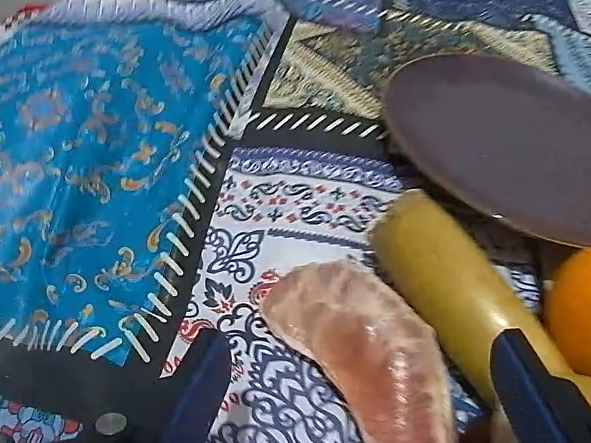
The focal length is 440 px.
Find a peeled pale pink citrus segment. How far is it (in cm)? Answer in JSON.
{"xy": [369, 376], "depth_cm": 15.6}
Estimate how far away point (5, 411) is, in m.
0.14
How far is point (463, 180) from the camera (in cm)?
22.9
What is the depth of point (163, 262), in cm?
18.7
